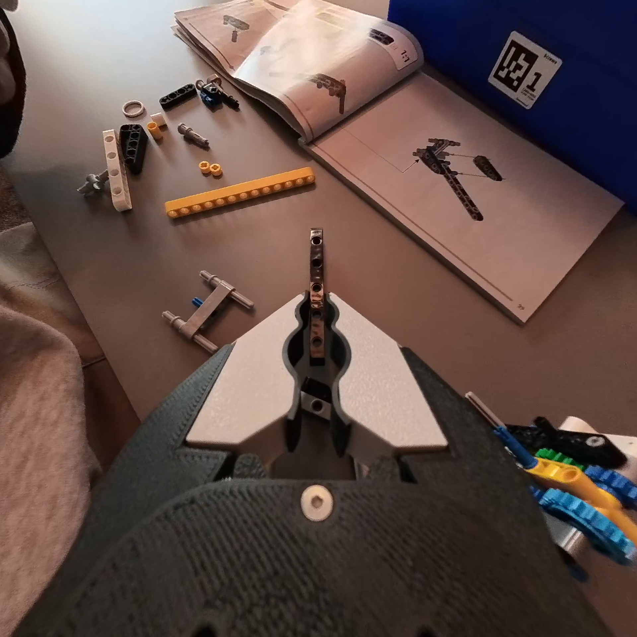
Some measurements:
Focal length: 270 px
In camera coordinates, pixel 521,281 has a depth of 165 mm.
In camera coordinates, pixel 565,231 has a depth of 177 mm.
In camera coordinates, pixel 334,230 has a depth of 179 mm.
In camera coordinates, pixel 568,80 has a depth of 170 mm.
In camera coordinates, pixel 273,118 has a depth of 209 mm.
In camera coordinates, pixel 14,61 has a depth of 152 mm.
